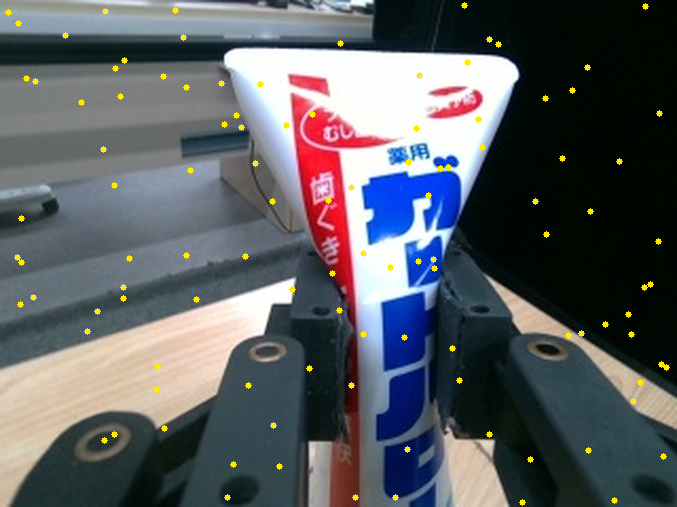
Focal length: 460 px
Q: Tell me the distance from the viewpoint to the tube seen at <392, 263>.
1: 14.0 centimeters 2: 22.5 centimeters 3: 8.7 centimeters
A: 3
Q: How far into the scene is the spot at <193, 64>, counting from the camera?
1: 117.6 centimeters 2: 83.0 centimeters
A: 1
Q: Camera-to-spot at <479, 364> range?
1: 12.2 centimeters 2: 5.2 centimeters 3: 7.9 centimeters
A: 3
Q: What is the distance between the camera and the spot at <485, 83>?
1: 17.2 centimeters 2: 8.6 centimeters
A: 2
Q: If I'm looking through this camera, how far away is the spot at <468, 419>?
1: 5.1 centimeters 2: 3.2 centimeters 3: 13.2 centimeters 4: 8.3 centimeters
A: 4
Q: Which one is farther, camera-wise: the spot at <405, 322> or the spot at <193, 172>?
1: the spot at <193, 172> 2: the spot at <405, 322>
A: 1
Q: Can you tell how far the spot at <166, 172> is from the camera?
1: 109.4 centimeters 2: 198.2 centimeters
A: 2
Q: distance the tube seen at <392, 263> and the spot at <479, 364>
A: 2.4 centimeters
